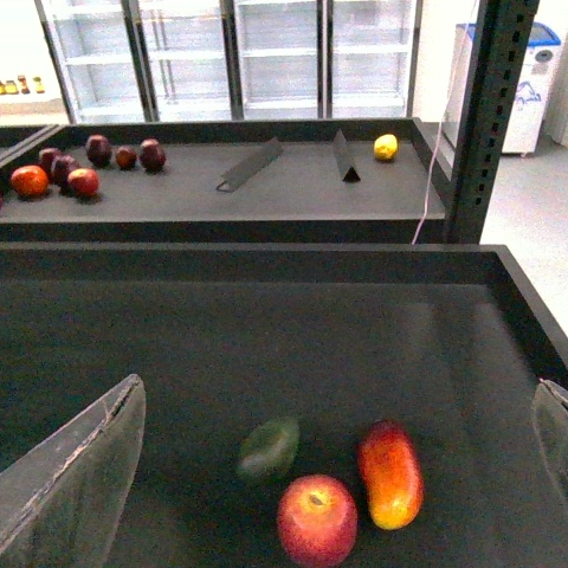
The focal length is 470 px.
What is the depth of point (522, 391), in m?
0.65
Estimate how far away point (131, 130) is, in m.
1.57
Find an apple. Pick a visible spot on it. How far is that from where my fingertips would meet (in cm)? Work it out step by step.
Where the fingertips would meet: at (336, 395), depth: about 10.0 cm
Apple: at (316, 505), depth: about 44.0 cm
Ahead = object depth - fingertip depth = 44.0 - 10.0 = 34.0 cm
Right of the fingertips: about 0.8 cm
Down from the fingertips: about 18.0 cm
Distance = sqrt(ahead^2 + right^2 + down^2) = sqrt(34.0^2 + 0.8^2 + 18.0^2) = 38.5 cm
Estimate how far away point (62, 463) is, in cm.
7.1
